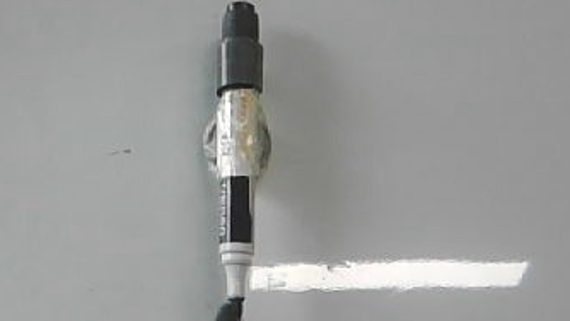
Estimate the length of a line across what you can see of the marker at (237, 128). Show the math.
True size ~ 12.9 cm
Edge pixels: (237, 2), (237, 301)
Size in pixels = 301 - 2 = 299 px
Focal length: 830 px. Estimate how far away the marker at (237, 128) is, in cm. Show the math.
Distance = focal length * true size / size in pixels = 830 * 12.9 / 299 = 35.8 cm
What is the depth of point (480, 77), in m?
0.376
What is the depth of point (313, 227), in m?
0.364
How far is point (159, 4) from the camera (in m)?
0.385
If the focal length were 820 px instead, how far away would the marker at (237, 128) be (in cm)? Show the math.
Distance = focal length * true size / size in pixels = 820 * 12.9 / 299 = 35.4 cm
